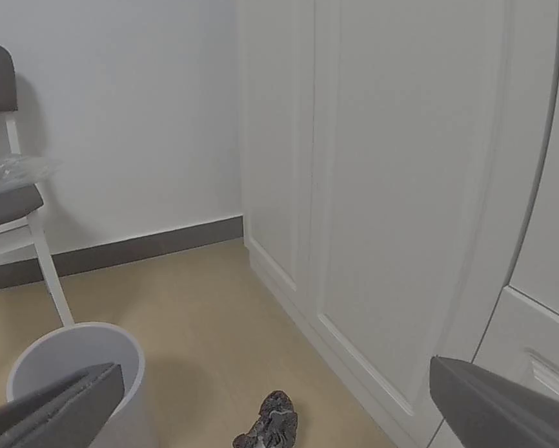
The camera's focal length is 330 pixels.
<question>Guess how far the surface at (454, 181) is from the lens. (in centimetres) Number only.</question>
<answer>35.9</answer>
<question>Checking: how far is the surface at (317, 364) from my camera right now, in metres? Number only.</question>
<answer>0.780</answer>
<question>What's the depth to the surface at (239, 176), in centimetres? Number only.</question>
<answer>123.4</answer>
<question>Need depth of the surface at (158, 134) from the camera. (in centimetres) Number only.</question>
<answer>103.5</answer>
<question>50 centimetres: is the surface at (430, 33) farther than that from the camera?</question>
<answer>nope</answer>
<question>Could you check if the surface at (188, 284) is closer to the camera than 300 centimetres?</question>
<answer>yep</answer>
